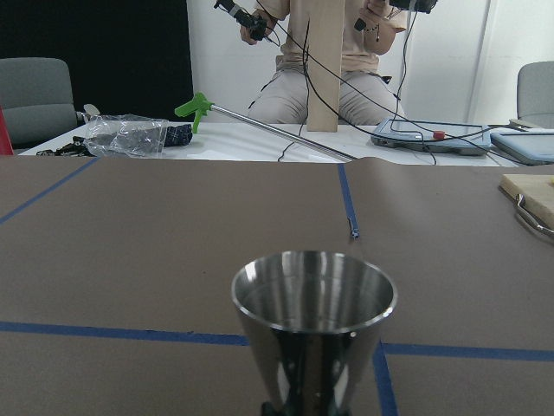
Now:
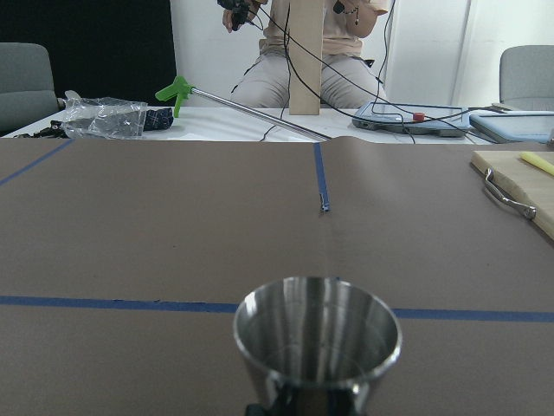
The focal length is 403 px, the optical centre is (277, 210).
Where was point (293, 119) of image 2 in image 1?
[310, 135]
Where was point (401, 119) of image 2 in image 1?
[421, 137]
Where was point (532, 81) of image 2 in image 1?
[551, 97]
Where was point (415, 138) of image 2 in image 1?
[435, 156]
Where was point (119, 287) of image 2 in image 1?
[152, 316]
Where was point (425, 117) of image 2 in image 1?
[445, 135]
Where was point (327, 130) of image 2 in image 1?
[346, 148]
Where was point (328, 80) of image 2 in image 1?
[345, 96]
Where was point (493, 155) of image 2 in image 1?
[524, 179]
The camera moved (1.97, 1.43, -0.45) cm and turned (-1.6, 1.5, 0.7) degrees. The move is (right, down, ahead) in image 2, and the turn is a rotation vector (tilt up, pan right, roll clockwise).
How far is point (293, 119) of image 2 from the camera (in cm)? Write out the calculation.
In image 1: (310, 135)
Lens distortion: small
Corrected for the turn = (310, 135) rotated by (1.6, -1.5, -0.7) degrees = (299, 123)
Disparity in x = 299 - 293 = 6 px, too small to triangulate
Depth by eye: about 119.1 cm
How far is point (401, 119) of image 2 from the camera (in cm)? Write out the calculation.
In image 1: (421, 137)
Lens distortion: small
Corrected for the turn = (421, 137) rotated by (1.6, -1.5, -0.7) degrees = (409, 124)
Disparity in x = 409 - 401 = 8 px, too small to triangulate
Depth by eye: about 105.5 cm
